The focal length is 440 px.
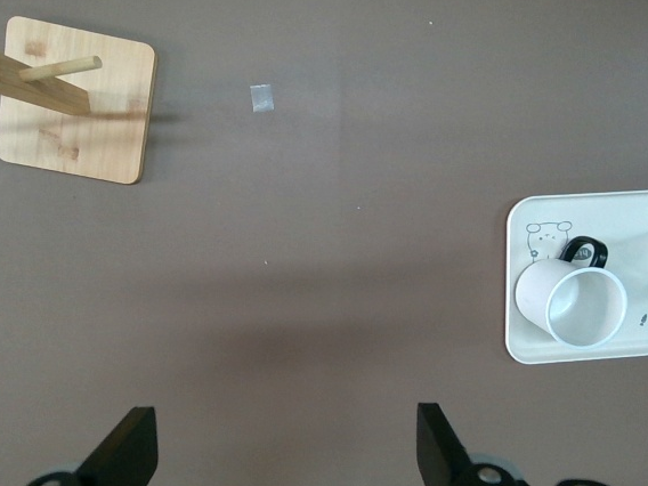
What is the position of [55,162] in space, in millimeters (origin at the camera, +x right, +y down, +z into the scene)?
(-307, -92, 497)

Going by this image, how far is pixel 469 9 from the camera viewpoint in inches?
20.46

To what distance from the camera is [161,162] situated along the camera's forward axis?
51.6cm

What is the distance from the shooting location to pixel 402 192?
54.2cm

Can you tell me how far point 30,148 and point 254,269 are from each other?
0.948ft

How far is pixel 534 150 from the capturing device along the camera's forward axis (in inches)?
21.56

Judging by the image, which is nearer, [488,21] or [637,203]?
[488,21]

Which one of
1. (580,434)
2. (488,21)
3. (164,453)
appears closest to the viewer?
(488,21)

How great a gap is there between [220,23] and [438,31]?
25.3cm

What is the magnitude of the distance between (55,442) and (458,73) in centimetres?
67.8

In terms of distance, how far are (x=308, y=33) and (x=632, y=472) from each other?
730mm

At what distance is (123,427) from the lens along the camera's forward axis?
131 mm

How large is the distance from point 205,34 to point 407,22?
0.233 m

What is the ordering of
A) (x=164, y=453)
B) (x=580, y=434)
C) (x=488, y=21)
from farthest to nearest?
(x=580, y=434), (x=164, y=453), (x=488, y=21)

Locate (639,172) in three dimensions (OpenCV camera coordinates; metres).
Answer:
(0.399, -0.089, 0.561)

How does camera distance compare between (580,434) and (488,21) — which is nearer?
(488,21)

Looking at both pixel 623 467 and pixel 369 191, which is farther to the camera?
pixel 623 467

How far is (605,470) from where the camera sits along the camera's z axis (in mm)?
615

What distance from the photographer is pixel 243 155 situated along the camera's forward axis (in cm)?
52.2

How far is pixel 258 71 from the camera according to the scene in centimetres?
51.1

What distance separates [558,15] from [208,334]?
57.2cm

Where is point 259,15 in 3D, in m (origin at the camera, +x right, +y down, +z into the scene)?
(-0.074, -0.259, 0.503)

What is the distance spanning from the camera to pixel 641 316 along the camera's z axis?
1.935 feet
